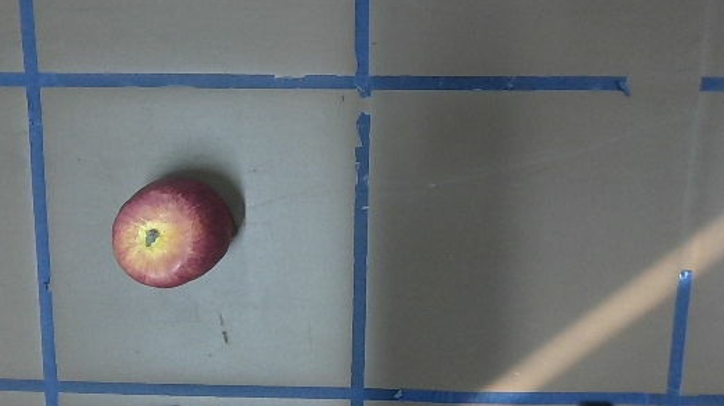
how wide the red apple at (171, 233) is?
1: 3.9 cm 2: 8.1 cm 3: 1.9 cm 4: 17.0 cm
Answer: 2
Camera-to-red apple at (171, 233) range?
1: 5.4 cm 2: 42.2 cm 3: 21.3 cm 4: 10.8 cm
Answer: 2
